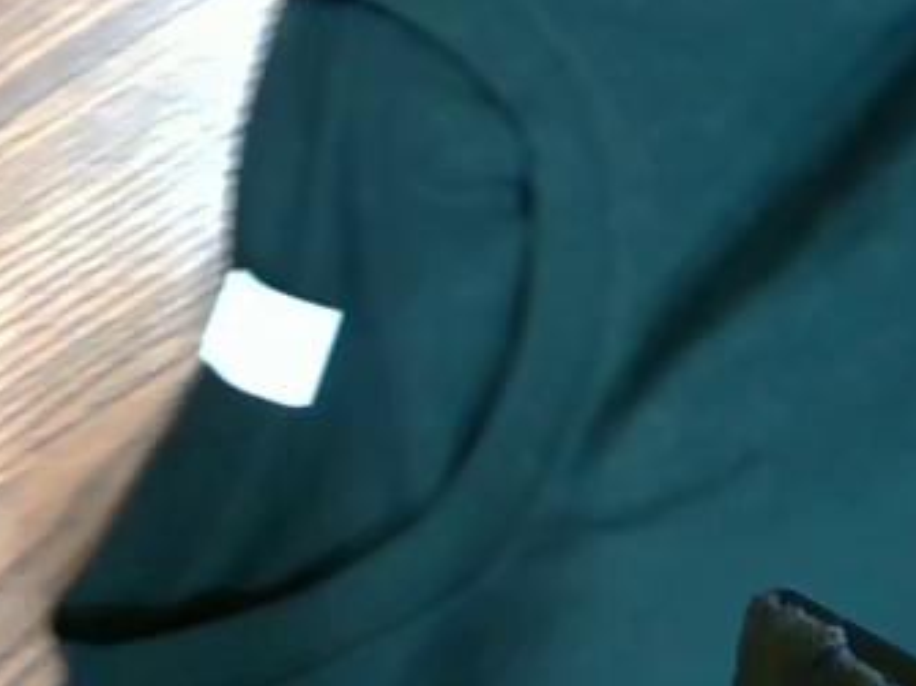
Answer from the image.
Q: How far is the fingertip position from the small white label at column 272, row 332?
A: About 14.9 cm
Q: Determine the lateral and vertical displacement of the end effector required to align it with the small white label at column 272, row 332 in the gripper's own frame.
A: Left 1.6 cm / down 4.0 cm
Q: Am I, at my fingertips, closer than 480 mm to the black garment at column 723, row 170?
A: Yes
